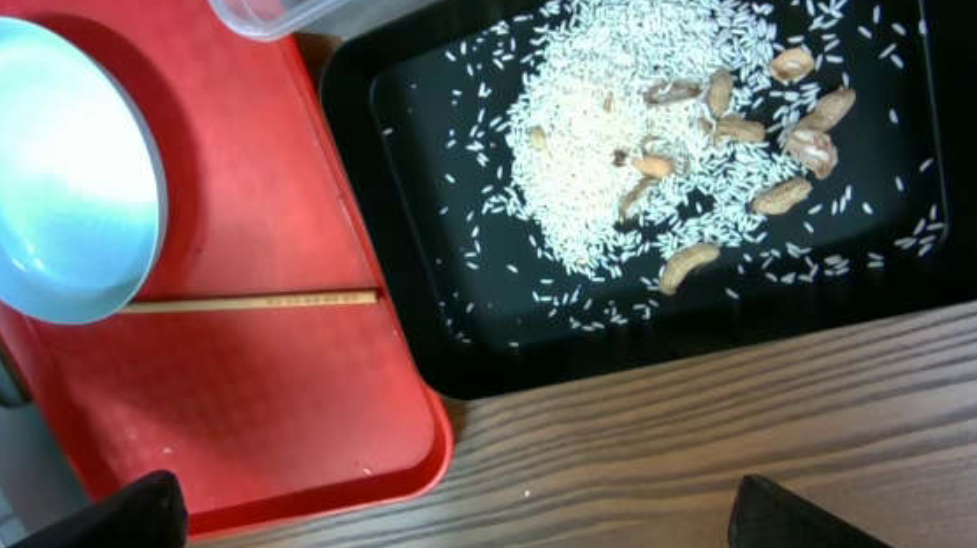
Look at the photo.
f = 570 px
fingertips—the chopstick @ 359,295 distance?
0.251 m
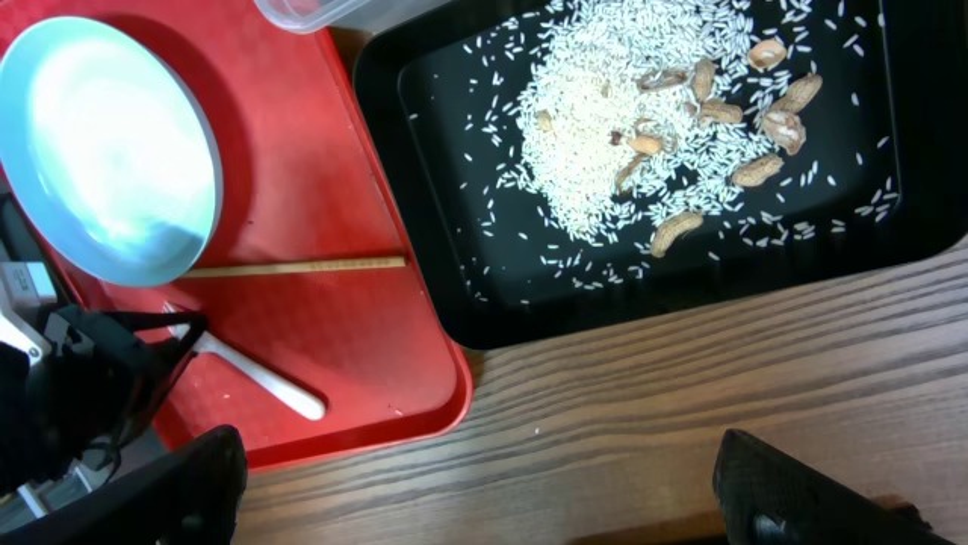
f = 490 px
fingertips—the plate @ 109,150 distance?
0.394 m
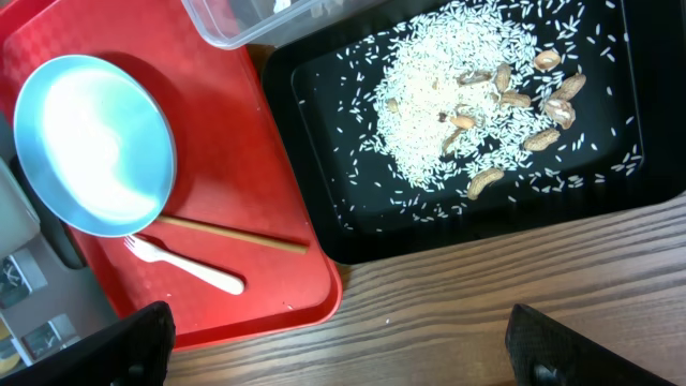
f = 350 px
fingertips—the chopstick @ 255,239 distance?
0.280 m
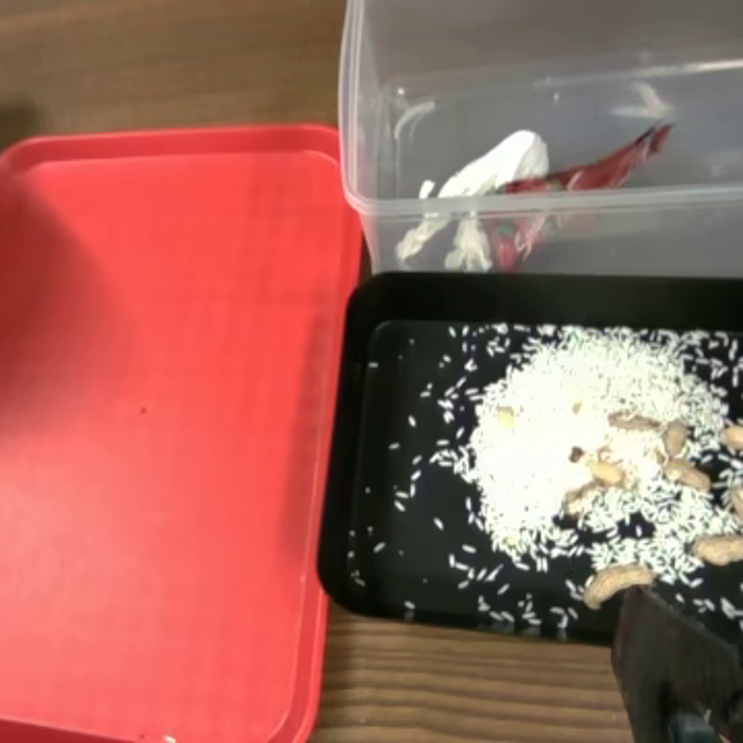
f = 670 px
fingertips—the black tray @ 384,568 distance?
0.270 m
